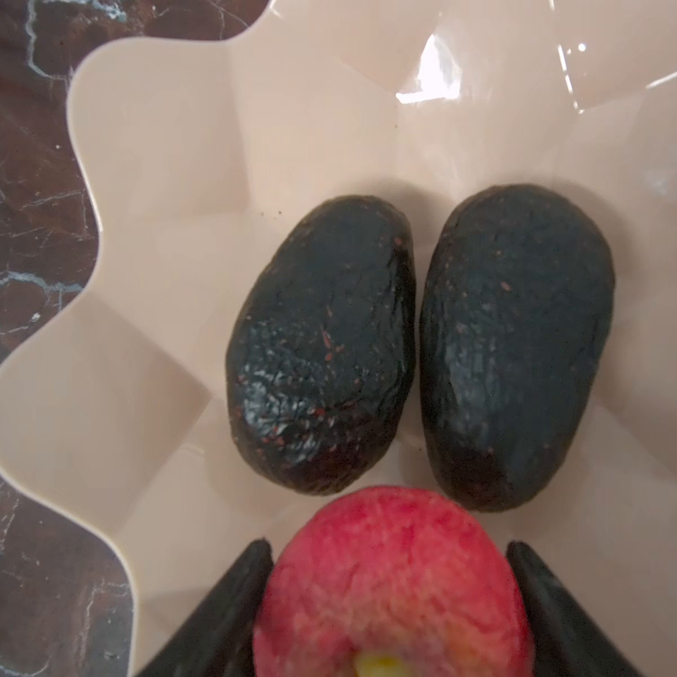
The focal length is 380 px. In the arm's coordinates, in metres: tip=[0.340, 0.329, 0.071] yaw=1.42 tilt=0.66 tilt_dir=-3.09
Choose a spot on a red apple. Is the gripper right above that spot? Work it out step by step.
Red apple: pixel (395, 580)
Going straight down, the gripper lands at: (379, 558)
Offset right in the picture: about 0.006 m
Offset up in the picture: about 0.004 m
Picture right, in the arm's axes = (cos(yaw), sin(yaw)) = (cos(1.42), sin(1.42)) = (0.150, 0.989)
Picture up, in the arm's axes = (-sin(yaw), cos(yaw)) = (-0.989, 0.150)
Move = offset right * picture right + offset up * picture up = 0.006 * (0.150, 0.989) + 0.004 * (-0.989, 0.150) = (-0.003, 0.007) m
Goal = tip + move = (0.340, 0.329) + (-0.003, 0.007) = (0.337, 0.336) m
Length of the move = sqrt((-0.003)^2 + 0.007^2) = 0.008 m
Lined up (within 0.02 m)? 0.008 < 0.02, so yes
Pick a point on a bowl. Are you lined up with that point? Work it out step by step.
Bowl: pixel (149, 234)
Going straight down, the gripper lands at: (379, 558)
Offset right in the picture: about -0.079 m
Offset up in the picture: about 0.088 m
Picture right, in the arm's axes = (cos(yaw), sin(yaw)) = (cos(1.42), sin(1.42)) = (0.150, 0.989)
Picture up, in the arm's axes = (-sin(yaw), cos(yaw)) = (-0.989, 0.150)
Move = offset right * picture right + offset up * picture up = -0.079 * (0.150, 0.989) + 0.088 * (-0.989, 0.150) = (-0.099, -0.065) m
Goal = tip + move = (0.340, 0.329) + (-0.099, -0.065) = (0.241, 0.264) m
Length of the move = sqrt((-0.099)^2 + (-0.065)^2) = 0.118 m
Lined up (within 0.02 m)? 0.118 >= 0.02, so no
